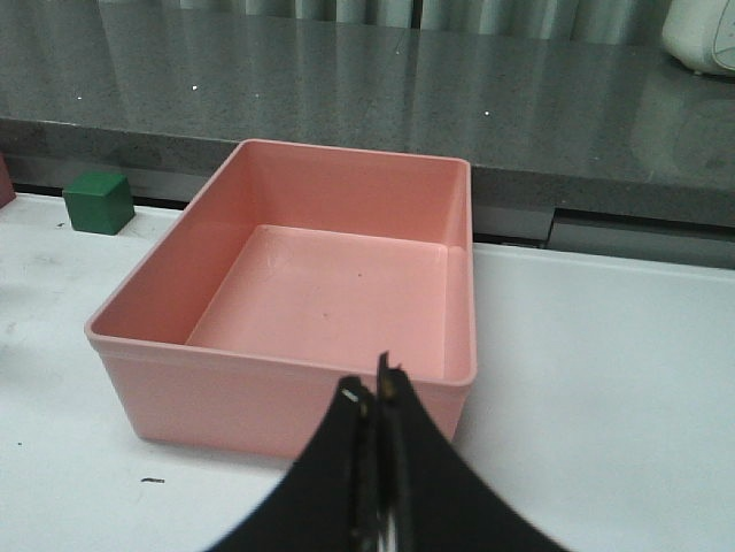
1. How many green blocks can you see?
Just one.
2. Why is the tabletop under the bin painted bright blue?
The surface under the bin is actually white, not bright blue.
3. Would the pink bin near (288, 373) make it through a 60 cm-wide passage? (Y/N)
Y.
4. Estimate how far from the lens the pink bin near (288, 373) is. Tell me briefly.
Around 33.4 cm.
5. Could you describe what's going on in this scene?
An open, empty plastic container sits on a white surface, with the dark gripper reaching in from the bottom of the view. Small blocks rest off to the left, and a dark, shiny stone-like ledge runs along the back. Part of a pale object is visible in the top right corner.
